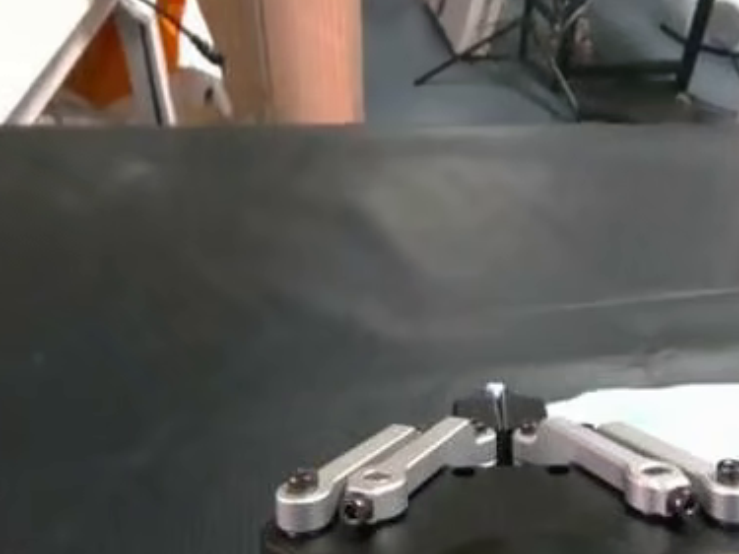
**What depth does the camera see the point at <353, 38> at? Round it.**
130 cm, roughly.

**camera to the point at <272, 91> distance pls
Round it.**
The camera is 180 cm from the point at <272, 91>.

**Which one is less deep in the scene, the point at <700, 87> or the point at <588, 172>?**
Closer: the point at <588, 172>

**Which is at less depth: the point at <28, 541> or the point at <58, 235>?**
The point at <28, 541> is nearer.

**Are the camera and the point at <391, 174> more than 10 cm apart? Return a boolean.**
True

